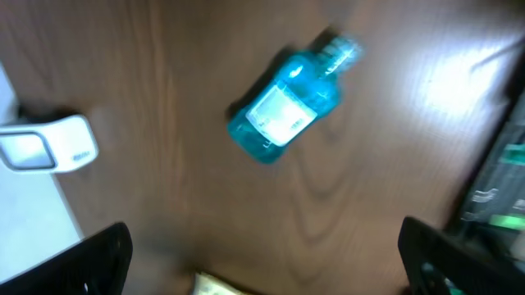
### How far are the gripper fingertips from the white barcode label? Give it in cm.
22.6

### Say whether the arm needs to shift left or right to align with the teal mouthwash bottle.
right

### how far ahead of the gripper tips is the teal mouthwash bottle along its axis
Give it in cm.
21.9

